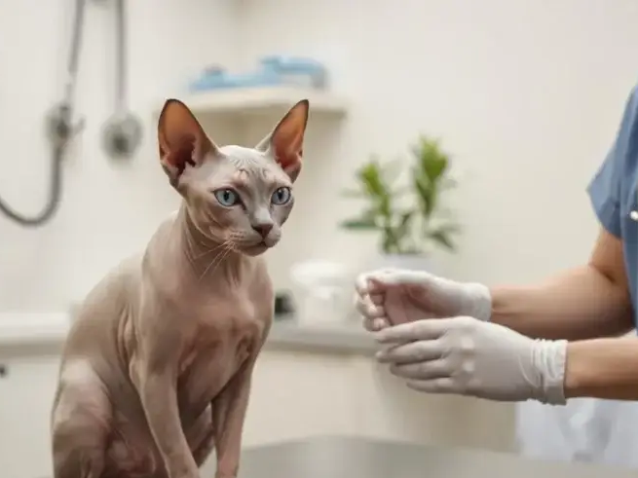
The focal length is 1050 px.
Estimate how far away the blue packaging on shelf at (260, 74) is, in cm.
253.3
